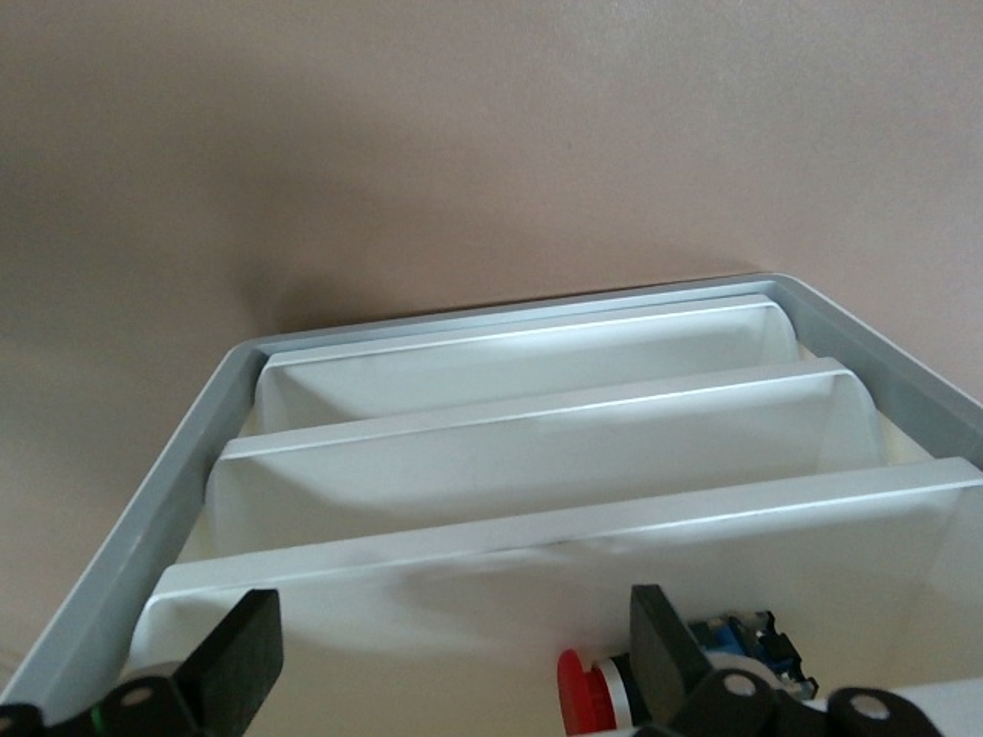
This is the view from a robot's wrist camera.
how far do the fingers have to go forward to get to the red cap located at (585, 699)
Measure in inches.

0.8 inches

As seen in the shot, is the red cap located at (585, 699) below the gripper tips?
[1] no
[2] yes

[2] yes

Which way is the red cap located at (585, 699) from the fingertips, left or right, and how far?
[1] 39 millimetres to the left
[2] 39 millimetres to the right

[2] 39 millimetres to the right

